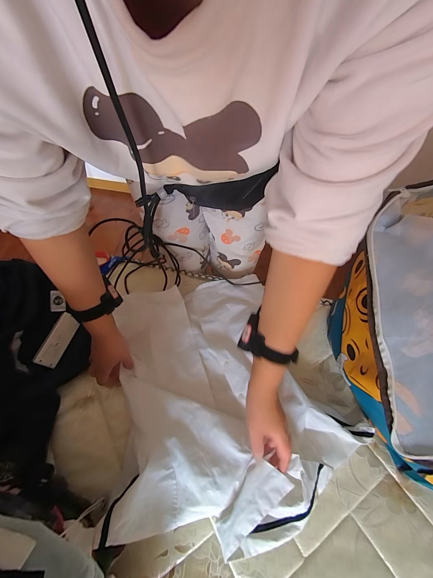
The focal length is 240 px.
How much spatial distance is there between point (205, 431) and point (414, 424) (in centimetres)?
32.3

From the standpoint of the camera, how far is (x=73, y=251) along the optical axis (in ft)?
1.158

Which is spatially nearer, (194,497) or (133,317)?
(194,497)

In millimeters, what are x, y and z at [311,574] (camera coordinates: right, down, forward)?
(146, 436, 373)

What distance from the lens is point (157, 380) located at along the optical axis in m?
0.525

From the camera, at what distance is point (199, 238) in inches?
25.87

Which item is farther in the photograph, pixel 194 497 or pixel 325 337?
pixel 325 337

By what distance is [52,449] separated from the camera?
17.99 inches

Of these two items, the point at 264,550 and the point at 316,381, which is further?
the point at 316,381

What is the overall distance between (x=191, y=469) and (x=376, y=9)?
1.796ft

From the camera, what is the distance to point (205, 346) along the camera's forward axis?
22.04 inches

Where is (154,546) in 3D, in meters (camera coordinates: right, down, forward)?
(-0.099, 0.410, 0.389)

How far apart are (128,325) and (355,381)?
47.5 centimetres

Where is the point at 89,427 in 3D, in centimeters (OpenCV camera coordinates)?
(-25.2, 27.5, 48.5)

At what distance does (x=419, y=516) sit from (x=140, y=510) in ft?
1.494

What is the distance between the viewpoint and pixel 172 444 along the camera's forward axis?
43.4cm

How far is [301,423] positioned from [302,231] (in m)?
0.381

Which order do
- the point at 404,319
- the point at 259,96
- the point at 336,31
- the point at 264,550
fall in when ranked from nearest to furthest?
the point at 336,31 < the point at 259,96 < the point at 404,319 < the point at 264,550

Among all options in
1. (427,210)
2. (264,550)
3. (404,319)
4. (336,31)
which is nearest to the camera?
(336,31)

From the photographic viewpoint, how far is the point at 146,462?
0.397 metres

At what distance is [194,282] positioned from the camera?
67.5 centimetres

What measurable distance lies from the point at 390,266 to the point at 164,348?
462 millimetres

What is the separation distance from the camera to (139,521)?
1.221 ft
